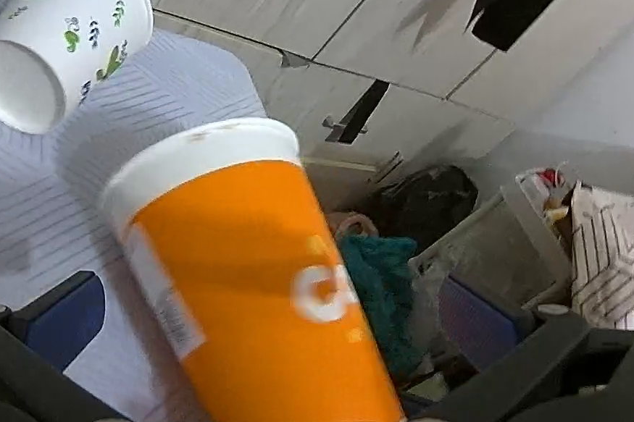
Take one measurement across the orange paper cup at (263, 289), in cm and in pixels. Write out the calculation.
True size ~ 6.7 cm
Edge pixels: (164, 328), (340, 260)
Size in pixels = sqrt((340 - 164)**2 + (328 - 260)**2) = 189 px
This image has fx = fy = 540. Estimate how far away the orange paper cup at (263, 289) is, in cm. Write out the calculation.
Depth = focal length * true size / size in pixels = 540 * 6.7 / 189 = 19.1 cm
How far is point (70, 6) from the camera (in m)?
0.219
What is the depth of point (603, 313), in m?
0.468
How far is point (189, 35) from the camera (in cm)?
65.9
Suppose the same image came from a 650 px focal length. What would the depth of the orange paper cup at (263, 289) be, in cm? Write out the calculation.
Depth = focal length * true size / size in pixels = 650 * 6.7 / 189 = 23.0 cm
